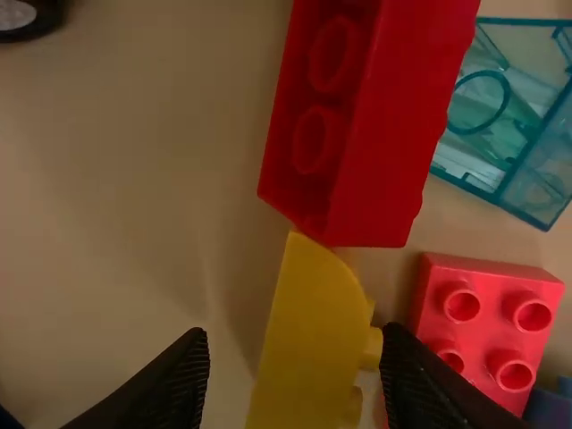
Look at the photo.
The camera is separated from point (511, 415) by five centimetres.
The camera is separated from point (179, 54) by nine centimetres.
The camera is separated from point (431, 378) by six centimetres.
